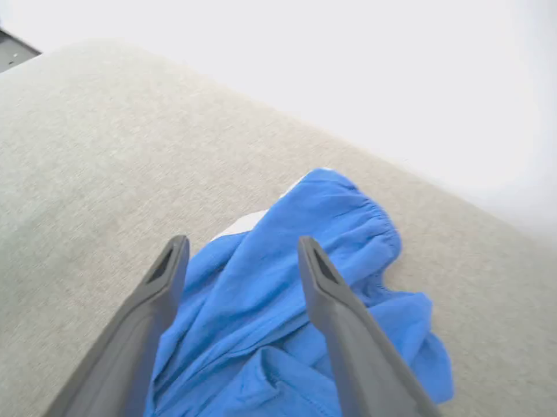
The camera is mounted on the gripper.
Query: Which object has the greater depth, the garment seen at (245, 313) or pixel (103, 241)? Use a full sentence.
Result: Comparing pixel (103, 241) and the garment seen at (245, 313), the more distant object is pixel (103, 241).
